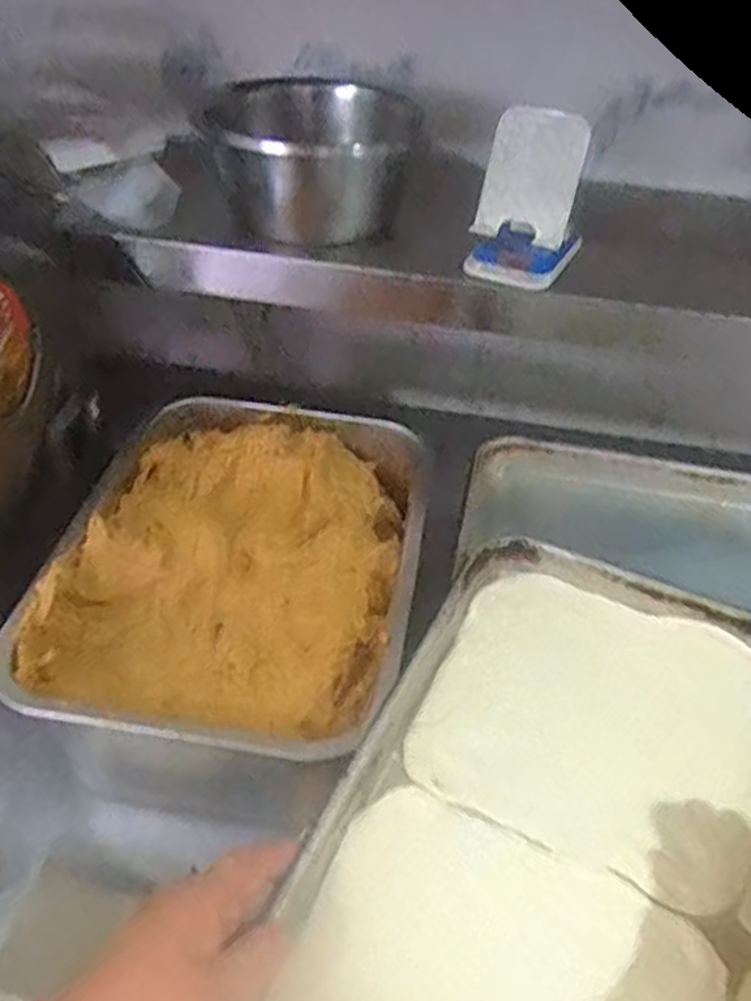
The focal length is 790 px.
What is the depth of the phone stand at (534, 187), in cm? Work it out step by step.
Opposite edges: (554, 109), (514, 287)
Actual size ≈ 14.4 cm
Apparent size = √((554 - 514)² + (287 - 109)²) = 182 px
Depth = focal length × actual size / apparent size = 790 × 14.4 / 182 = 62.5 cm
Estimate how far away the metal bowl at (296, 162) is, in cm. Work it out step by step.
Opposite edges: (202, 129), (418, 129)
Actual size ≈ 19.1 cm
Apparent size = 418 - 202 = 216 px
Depth = focal length × actual size / apparent size = 790 × 19.1 / 216 = 69.9 cm
